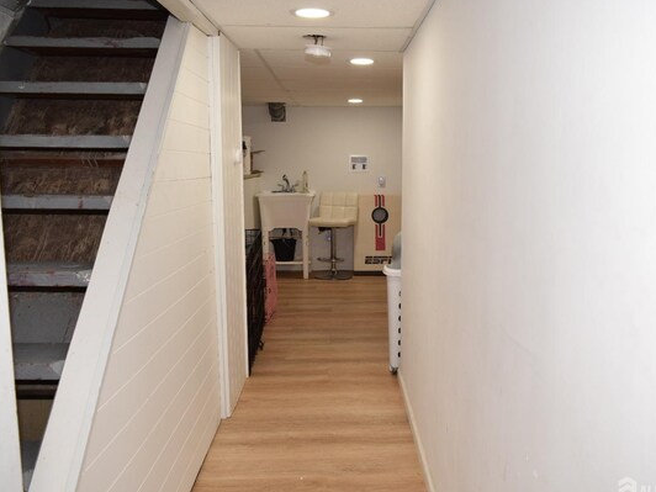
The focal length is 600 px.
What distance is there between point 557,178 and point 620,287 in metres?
0.30

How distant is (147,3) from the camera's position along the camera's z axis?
284 centimetres

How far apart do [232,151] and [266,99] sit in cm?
332

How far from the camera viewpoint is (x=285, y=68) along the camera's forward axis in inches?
178

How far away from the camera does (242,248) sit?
3.91 metres

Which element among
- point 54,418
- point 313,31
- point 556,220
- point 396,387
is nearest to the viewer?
point 556,220

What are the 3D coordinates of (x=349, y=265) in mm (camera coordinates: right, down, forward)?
(291, 265, 8008)

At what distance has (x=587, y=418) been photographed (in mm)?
971

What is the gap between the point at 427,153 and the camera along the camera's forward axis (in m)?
2.70

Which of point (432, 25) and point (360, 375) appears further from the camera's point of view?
point (360, 375)

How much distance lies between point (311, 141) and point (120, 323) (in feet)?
20.7

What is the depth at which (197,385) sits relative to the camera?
294 centimetres

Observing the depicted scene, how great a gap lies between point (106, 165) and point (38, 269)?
760 millimetres

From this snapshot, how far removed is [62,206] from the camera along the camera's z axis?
2.15 m

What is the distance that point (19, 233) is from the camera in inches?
95.5

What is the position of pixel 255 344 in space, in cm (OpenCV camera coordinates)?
(-55, 75, 459)

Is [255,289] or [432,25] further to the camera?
[255,289]

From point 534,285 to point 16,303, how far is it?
1.86 m

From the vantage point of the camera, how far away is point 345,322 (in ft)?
18.2

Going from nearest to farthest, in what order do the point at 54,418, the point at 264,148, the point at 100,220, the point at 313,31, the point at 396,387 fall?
the point at 54,418
the point at 100,220
the point at 313,31
the point at 396,387
the point at 264,148

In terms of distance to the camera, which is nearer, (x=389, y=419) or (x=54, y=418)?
(x=54, y=418)

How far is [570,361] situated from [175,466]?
1954mm

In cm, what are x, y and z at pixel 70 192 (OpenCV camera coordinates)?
(-106, -22, 252)
